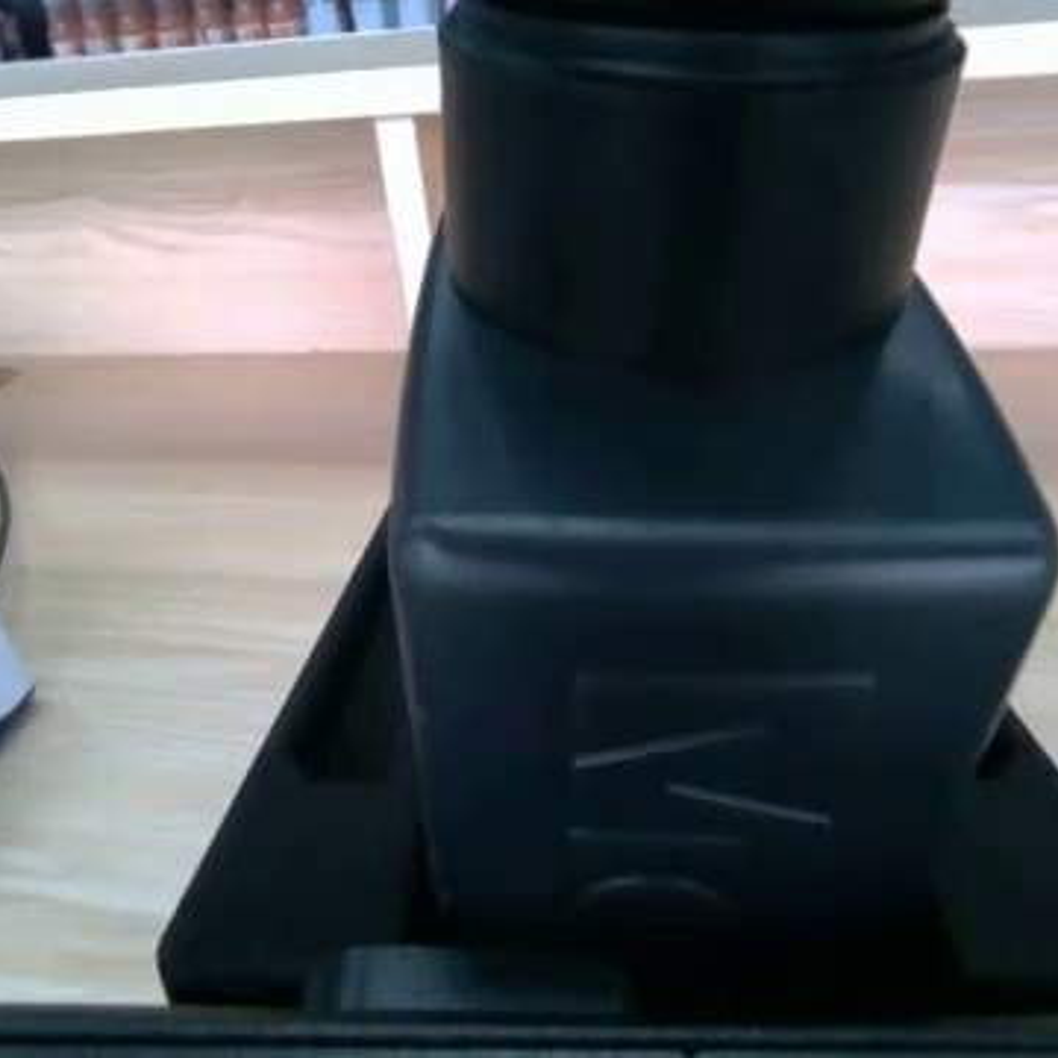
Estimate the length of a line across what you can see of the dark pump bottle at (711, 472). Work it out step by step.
Real span ≈ 3.8 cm
Edge pixels: (398, 471), (1027, 475)
Span in the image = √((1027 − 398)² + (475 − 471)²) = 629 px
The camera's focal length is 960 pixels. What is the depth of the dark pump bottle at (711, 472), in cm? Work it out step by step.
Depth = focal length × real span / span in the image = 960 × 3.8 / 629 = 5.8 cm
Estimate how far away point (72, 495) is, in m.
0.489
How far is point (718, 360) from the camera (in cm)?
6.2
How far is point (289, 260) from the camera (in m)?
0.547
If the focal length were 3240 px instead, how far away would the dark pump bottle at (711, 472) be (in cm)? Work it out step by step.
Depth = focal length × real span / span in the image = 3240 × 3.8 / 629 = 19.6 cm
